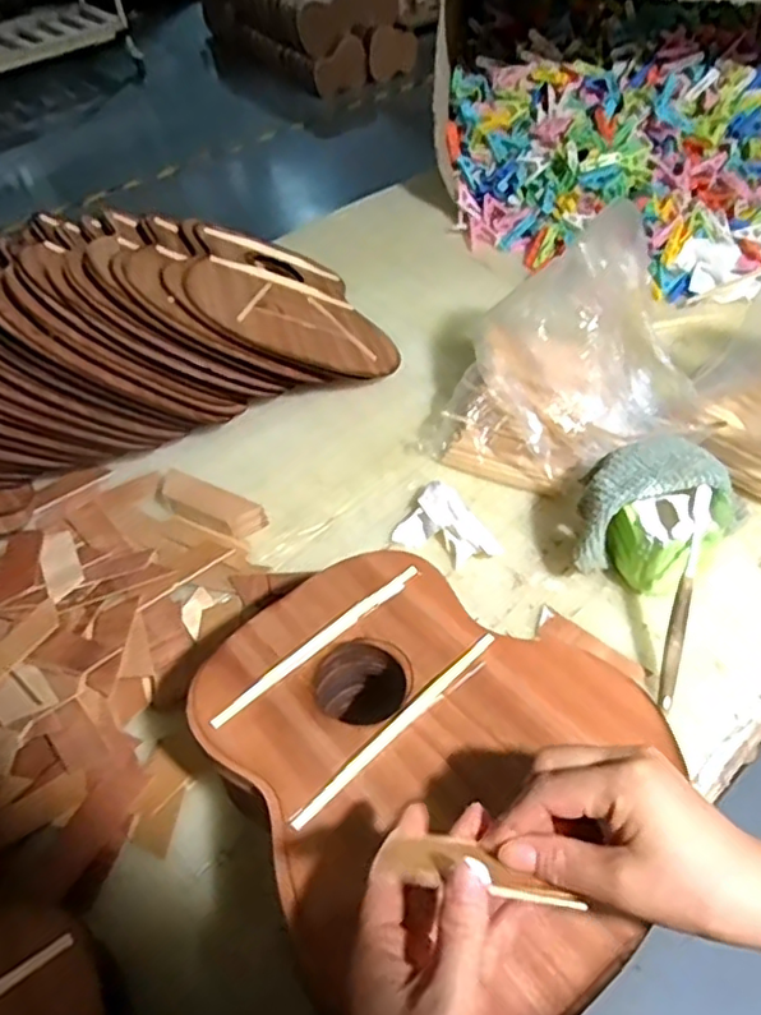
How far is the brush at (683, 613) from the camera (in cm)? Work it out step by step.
Edge pixels: (704, 485), (665, 715)
Actual size across the view ≈ 18.6 cm
Size in the image = sqrt((704 - 665)^2 + (715 - 485)^2) = 233 px
Focal length ≈ 760 px
Depth = focal length * actual size / size in the image = 760 * 18.6 / 233 = 60.7 cm
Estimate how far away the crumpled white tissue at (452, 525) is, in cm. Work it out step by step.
Edge pixels: (417, 494), (502, 553)
Actual size across the view ≈ 9.6 cm
Size in the image = sqrt((502 - 417)^2 + (553 - 494)^2) = 103 px
Depth = focal length * actual size / size in the image = 760 * 9.6 / 103 = 70.8 cm
